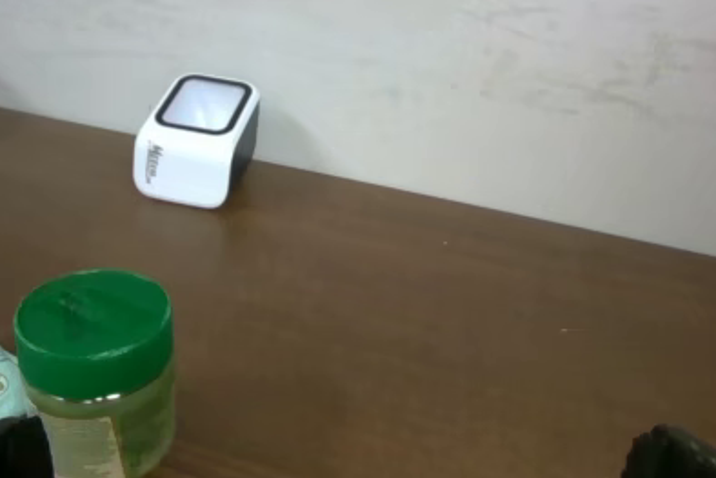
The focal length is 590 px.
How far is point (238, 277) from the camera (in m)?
0.454
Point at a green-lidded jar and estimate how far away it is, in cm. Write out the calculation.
Position in the image: (93, 317)
Edges: (26, 381), (173, 376)
Apparent size = √((173 - 26)² + (381 - 376)²) = 147 px
Actual size ≈ 6.0 cm
Depth = focal length × actual size / apparent size = 590 × 6.0 / 147 = 24.1 cm
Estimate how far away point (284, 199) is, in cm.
58.2
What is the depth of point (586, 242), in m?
0.578
